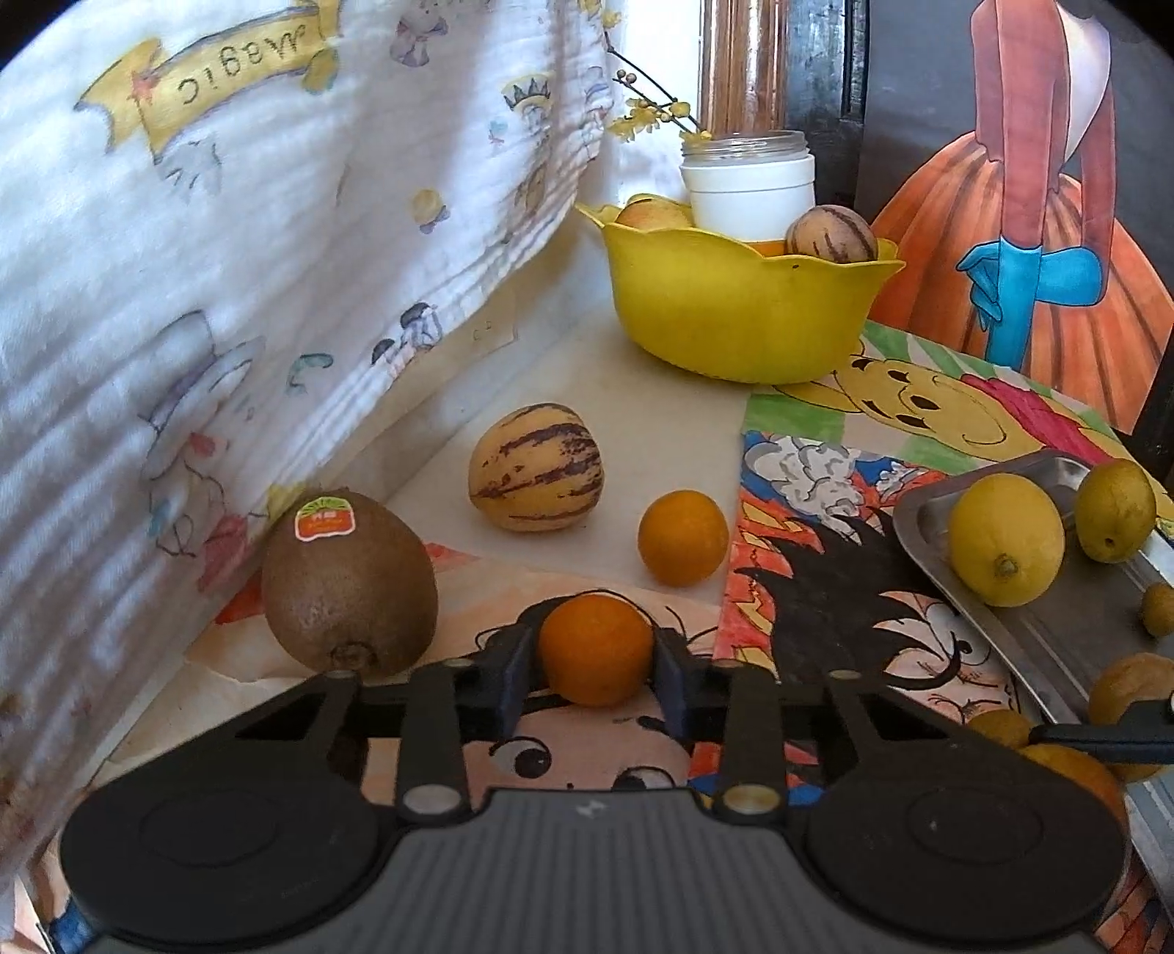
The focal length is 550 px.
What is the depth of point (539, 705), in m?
0.15
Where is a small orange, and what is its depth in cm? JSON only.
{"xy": [596, 641], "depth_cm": 14.2}
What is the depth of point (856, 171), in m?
0.52
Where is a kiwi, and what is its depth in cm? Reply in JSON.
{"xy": [348, 581], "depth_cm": 13.6}
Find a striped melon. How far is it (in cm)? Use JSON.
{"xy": [536, 468], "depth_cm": 18.8}
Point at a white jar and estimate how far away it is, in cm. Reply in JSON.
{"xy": [748, 183], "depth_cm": 25.2}
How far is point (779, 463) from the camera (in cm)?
26.1
